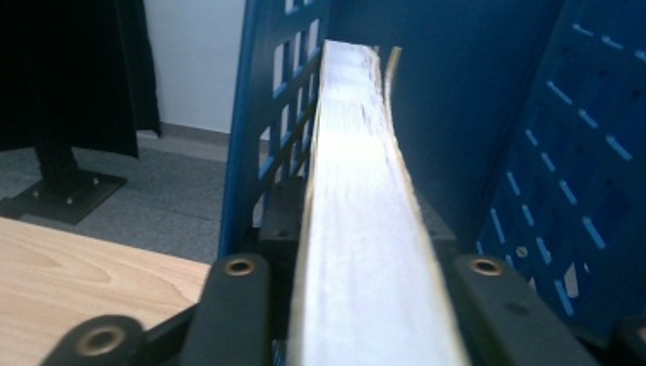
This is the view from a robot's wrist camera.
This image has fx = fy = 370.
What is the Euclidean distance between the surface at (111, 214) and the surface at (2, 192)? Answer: 0.45 m.
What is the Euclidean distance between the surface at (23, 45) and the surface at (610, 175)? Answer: 1.42 m.
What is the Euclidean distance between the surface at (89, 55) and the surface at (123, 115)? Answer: 0.20 m.
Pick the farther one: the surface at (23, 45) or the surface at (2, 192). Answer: The surface at (2, 192).
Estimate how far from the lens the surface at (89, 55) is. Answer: 1.11 m.
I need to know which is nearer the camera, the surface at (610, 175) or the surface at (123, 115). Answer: The surface at (610, 175).
